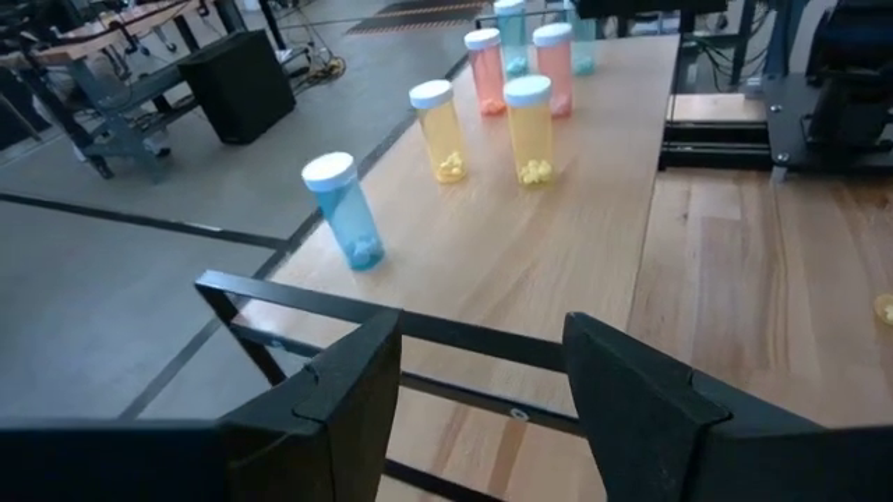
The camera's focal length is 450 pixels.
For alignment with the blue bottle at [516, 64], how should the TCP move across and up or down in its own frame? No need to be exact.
5 cm right, 8 cm up.
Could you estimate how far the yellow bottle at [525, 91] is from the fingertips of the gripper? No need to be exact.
17 cm.
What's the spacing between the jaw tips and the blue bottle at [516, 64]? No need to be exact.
36 cm.
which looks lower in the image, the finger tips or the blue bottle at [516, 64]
The finger tips.
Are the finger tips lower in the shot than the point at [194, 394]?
No.
